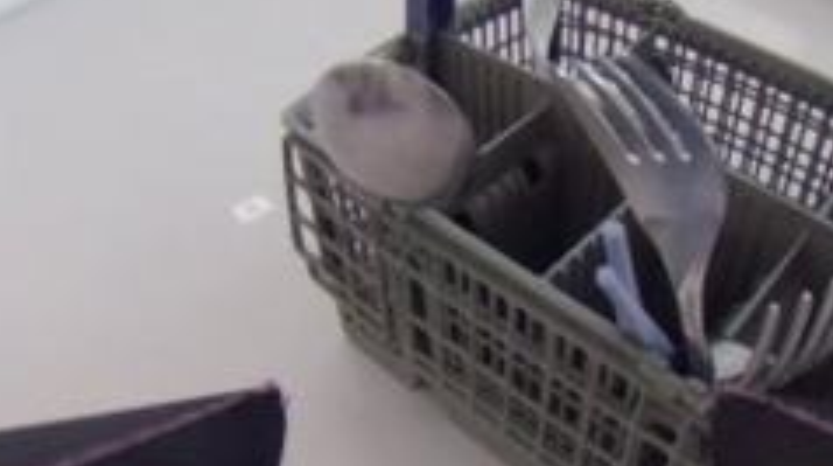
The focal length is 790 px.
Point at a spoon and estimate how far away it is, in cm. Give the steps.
Pixel: (397, 131)
Endpoints: (332, 71), (451, 190)
Size in the image = √((451 - 332)² + (190 - 71)²) = 168 px
Actual size ≈ 5.0 cm
Distance from the camera = focal length · actual size / size in the image = 790 · 5.0 / 168 = 23.5 cm
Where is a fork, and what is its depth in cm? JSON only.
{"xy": [645, 131], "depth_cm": 21.3}
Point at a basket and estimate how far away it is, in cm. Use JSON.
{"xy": [456, 282], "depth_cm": 24.3}
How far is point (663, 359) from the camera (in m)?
0.207
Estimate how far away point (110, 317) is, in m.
0.348
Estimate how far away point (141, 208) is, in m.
0.402
